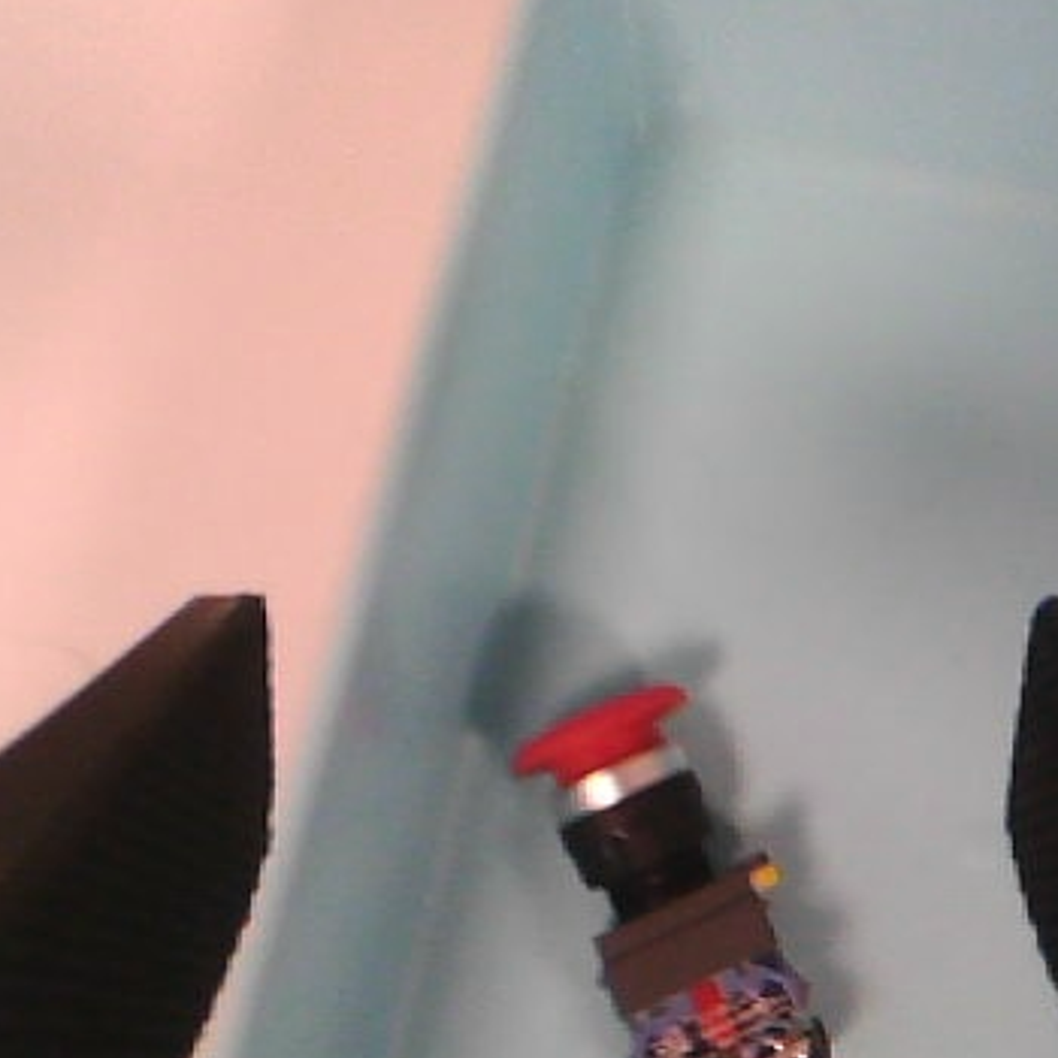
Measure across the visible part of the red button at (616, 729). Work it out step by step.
Real size ≈ 3.7 cm
Edges: (518, 772), (687, 700)
Size in pixels = √((687 − 518)² + (772 − 700)²) = 184 px
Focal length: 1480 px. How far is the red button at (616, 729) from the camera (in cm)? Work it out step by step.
Distance = focal length × real size / size in pixels = 1480 × 3.7 / 184 = 29.8 cm
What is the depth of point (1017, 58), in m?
0.32
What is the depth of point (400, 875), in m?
0.28
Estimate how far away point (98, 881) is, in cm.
8.2
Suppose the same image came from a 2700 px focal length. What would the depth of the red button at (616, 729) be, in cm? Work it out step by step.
Distance = focal length × real size / size in pixels = 2700 × 3.7 / 184 = 54.3 cm
